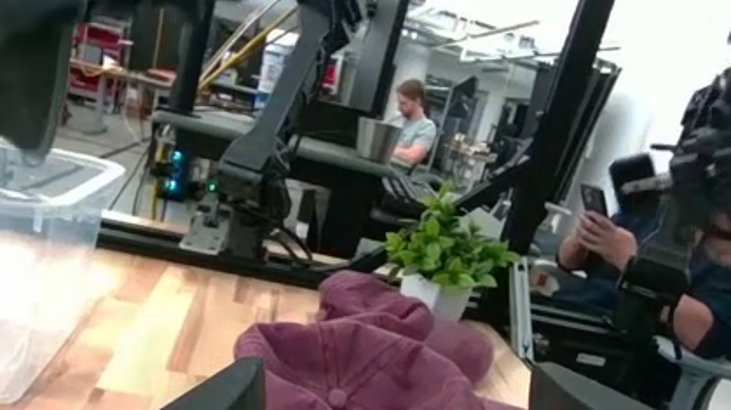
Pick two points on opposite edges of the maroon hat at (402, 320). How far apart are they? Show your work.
Physical size ~ 18.9 cm
Edges: (320, 287), (491, 357)
Size in pixels = sqrt((491 - 320)**2 + (357 - 287)**2) = 185 px
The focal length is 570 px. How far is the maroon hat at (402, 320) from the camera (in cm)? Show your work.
Distance = focal length * physical size / size in pixels = 570 * 18.9 / 185 = 58.2 cm
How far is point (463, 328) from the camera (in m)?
0.577
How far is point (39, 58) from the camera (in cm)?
35.2
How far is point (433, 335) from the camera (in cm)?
56.1
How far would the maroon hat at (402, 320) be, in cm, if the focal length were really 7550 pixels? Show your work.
Distance = focal length * physical size / size in pixels = 7550 * 18.9 / 185 = 771.3 cm
